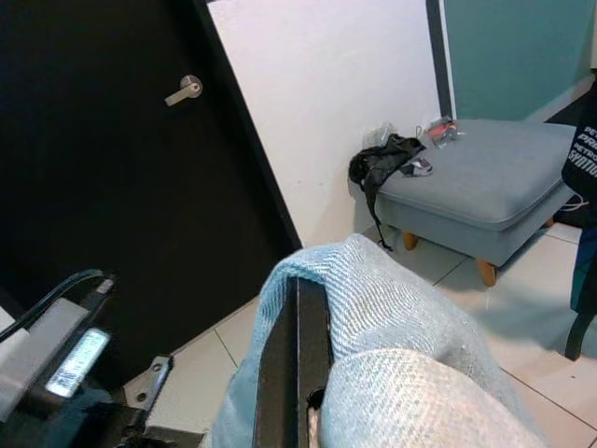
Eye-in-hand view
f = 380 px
The camera's distance to pixel (437, 119) comes out to 1512 millimetres.
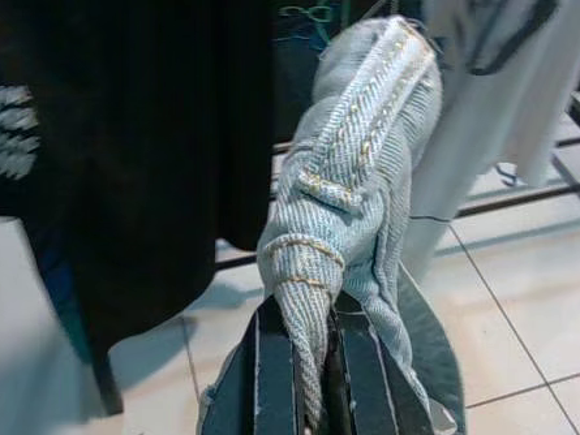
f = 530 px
The camera's distance to pixel (538, 383) comes out to 872 millimetres.
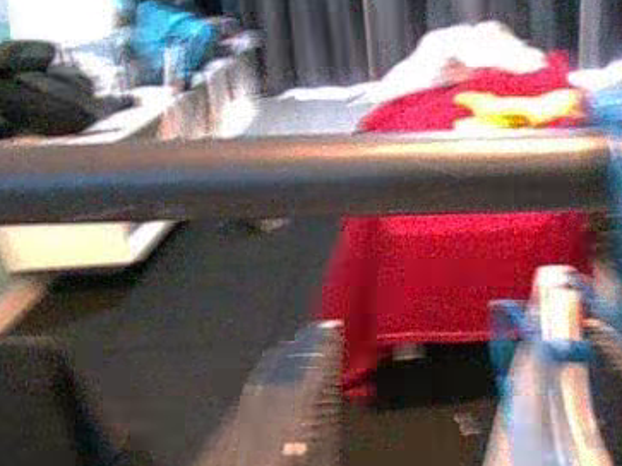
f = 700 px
The camera's distance to pixel (257, 413) comes out to 86 millimetres.
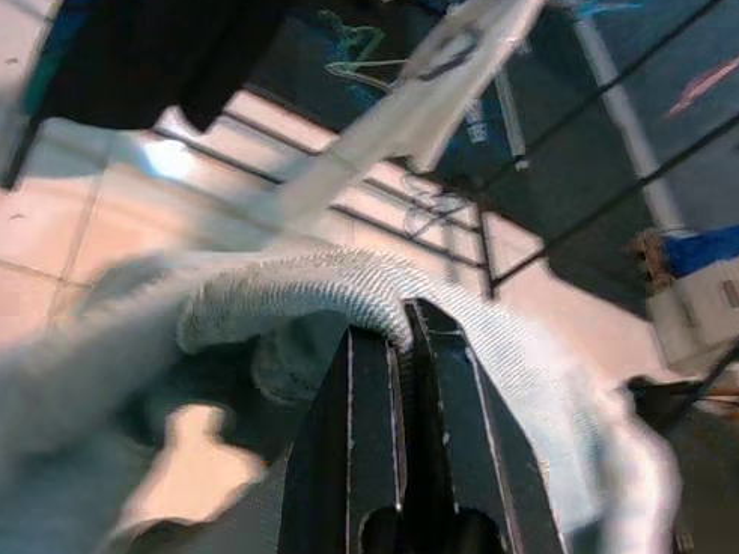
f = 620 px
The camera's distance to pixel (565, 395) comes out to 144 millimetres.
